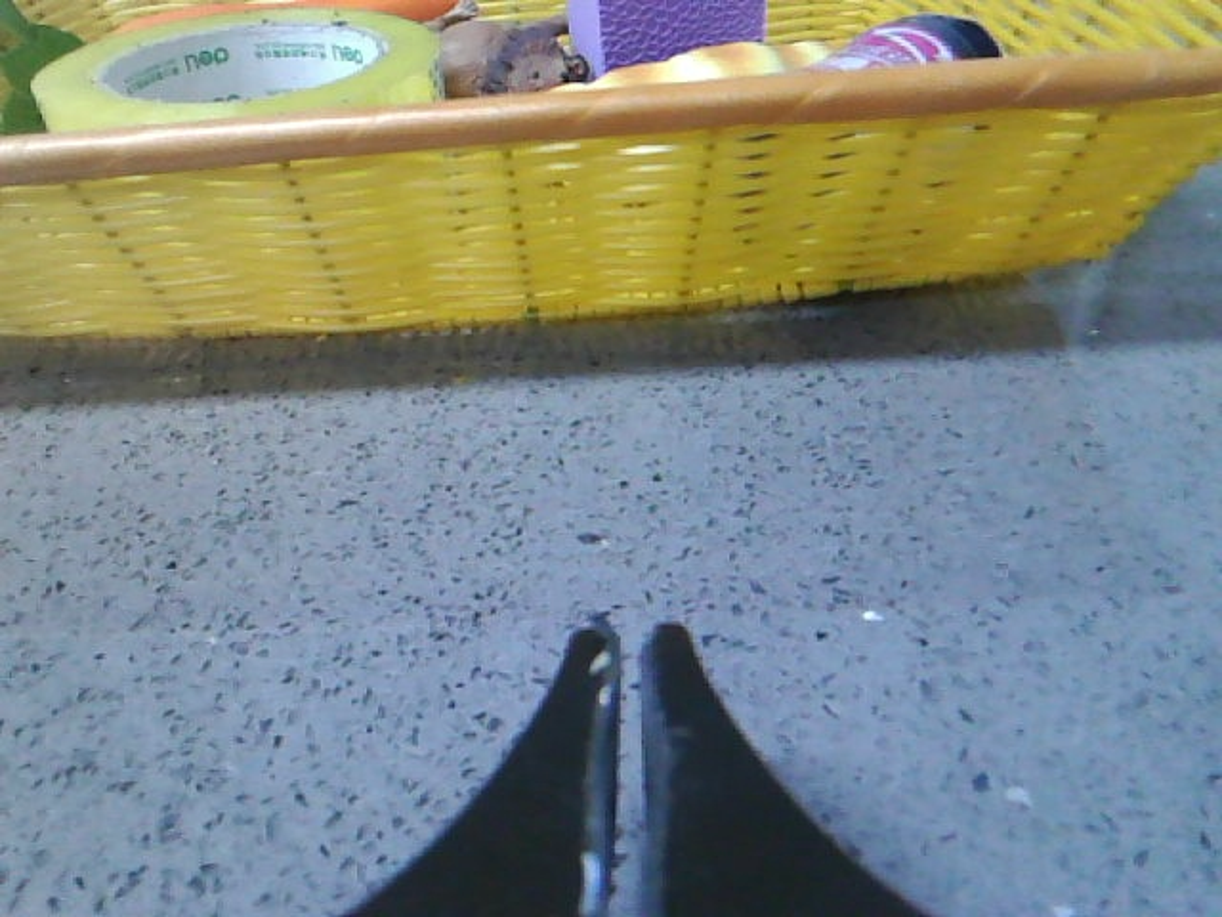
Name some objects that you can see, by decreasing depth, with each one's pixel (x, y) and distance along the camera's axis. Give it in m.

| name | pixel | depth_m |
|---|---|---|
| brown lumpy object | [478, 58] | 0.358 |
| yellow-green tape roll | [272, 62] | 0.311 |
| pale yellow wavy object | [732, 60] | 0.281 |
| purple bottle | [928, 37] | 0.257 |
| yellow basket | [760, 190] | 0.204 |

